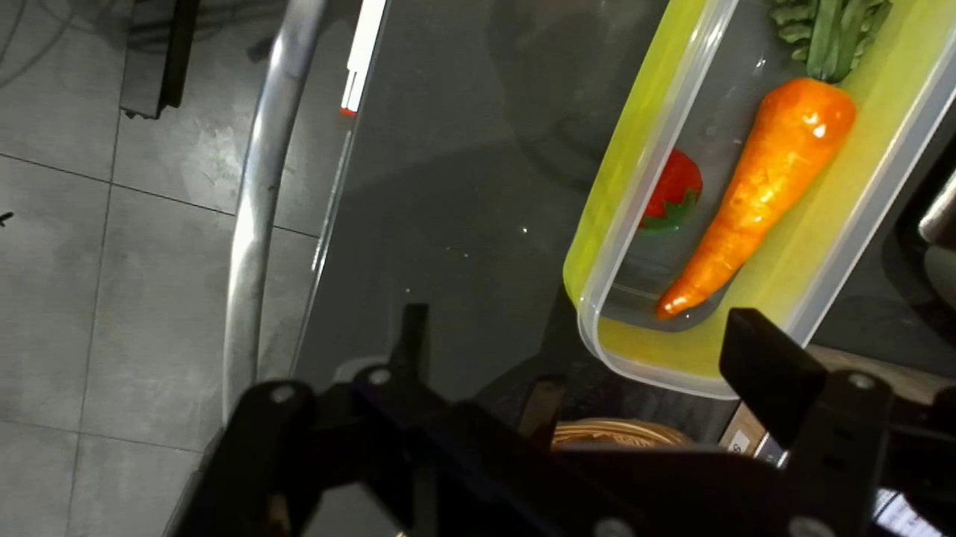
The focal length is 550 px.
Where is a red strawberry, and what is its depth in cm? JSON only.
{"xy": [678, 187], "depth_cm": 24.9}
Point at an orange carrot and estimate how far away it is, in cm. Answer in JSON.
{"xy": [808, 110], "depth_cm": 25.1}
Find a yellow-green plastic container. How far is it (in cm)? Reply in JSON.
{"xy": [685, 98], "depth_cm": 21.5}
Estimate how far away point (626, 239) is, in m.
0.232
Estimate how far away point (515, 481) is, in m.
0.079
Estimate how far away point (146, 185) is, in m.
1.091
